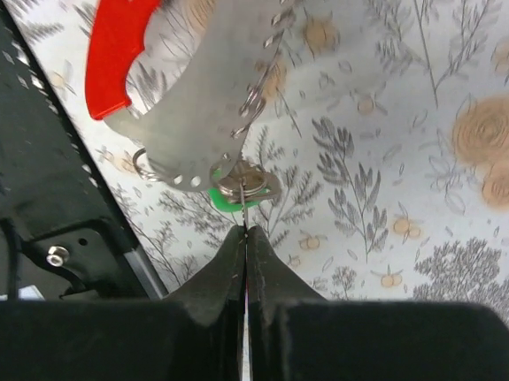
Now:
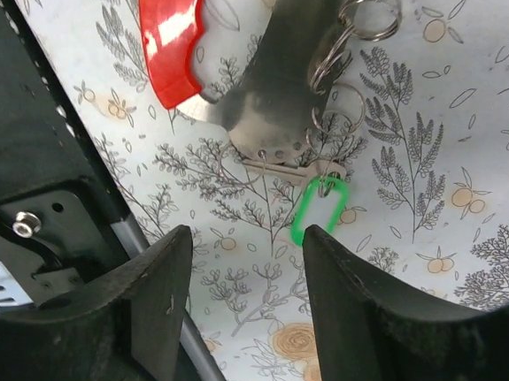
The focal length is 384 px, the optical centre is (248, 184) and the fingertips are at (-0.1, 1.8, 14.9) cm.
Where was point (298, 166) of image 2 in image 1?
[270, 205]
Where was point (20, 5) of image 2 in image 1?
[59, 94]
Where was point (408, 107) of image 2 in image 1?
[352, 159]
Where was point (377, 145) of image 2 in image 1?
[331, 188]
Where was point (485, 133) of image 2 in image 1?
[413, 177]
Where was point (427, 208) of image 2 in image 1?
[375, 235]
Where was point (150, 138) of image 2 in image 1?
[155, 186]
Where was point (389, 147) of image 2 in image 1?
[340, 189]
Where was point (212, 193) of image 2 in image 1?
[205, 227]
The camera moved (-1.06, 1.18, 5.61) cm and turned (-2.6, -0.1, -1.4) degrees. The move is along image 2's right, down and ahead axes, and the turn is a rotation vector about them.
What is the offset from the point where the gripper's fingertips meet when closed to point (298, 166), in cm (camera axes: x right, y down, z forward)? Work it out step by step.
In image 1: (270, 205)
Lens distortion: small
Without the rotation = (270, 205) rotated by (2.6, 0.1, 1.4) degrees = (270, 188)
Parallax in x = 270 − 298 = -28 px
Pixels from centre = 270 − 248 = 22 px
Depth = (focal length × move right − pixels from centre × move ahead) / parallax = (384 × (-1.06) − 22 × 5.61) / (-28) = (-407.04 − 123.42) / (-28) = -530.46 / (-28) = 18.9 cm
Right of the camera = (x − centre x) × depth / focal length = (298 − 248) × 18.9 / 384 = 2.5 cm
Down from the camera = (y − centre y) × depth / focal length = (166 − 184) × 18.9 / 384 = -0.9 cm
From the fingertips = (right, down, depth) − fingertips = (2.5, -0.9, 18.9) − (-0.1, 1.8, 14.9) = (2.6, -2.7, 4.0) cm
Between the fingers? no
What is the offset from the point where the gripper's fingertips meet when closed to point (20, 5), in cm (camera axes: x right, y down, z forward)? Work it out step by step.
In image 1: (59, 94)
Lens distortion: small
Without the rotation = (59, 94) rotated by (2.6, 0.1, 1.4) degrees = (60, 71)
Parallax in y = 71 − 5 = 66 px
Pixels from centre = 71 − 184 = -113 px
Depth = (focal length × move down − pixels from centre × move ahead) / parallax = (384 × 1.18 − (-113) × 5.61) / 66 = (453.12 − (-633.93)) / 66 = 1087.05 / 66 = 16.5 cm
Right of the camera = (x − centre x) × depth / focal length = (20 − 248) × 16.5 / 384 = -9.8 cm
Down from the camera = (y − centre y) × depth / focal length = (5 − 184) × 16.5 / 384 = -7.7 cm
From the fingertips = (right, down, depth) − fingertips = (-9.8, -7.7, 16.5) − (-0.1, 1.8, 14.9) = (-9.7, -9.5, 1.6) cm
Between the fingers? no
